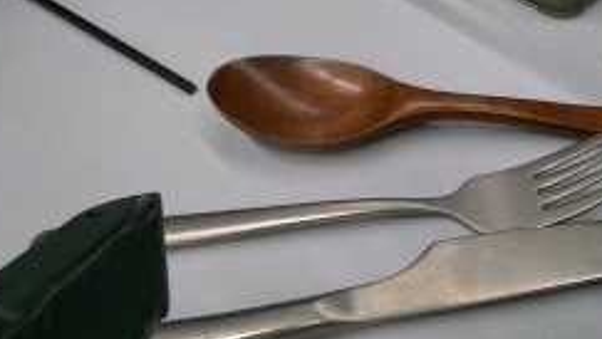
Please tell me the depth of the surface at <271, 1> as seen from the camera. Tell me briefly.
Somewhere near 25.1 cm.
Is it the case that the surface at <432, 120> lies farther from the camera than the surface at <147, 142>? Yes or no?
no
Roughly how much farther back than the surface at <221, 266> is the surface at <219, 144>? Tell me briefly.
Looks like 3.3 cm.
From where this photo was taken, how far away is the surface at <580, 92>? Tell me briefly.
It's roughly 17.7 cm from the lens.
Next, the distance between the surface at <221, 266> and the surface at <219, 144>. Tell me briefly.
The distance is about 5.0 cm.
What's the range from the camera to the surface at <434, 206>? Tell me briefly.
About 15.8 cm from the camera.
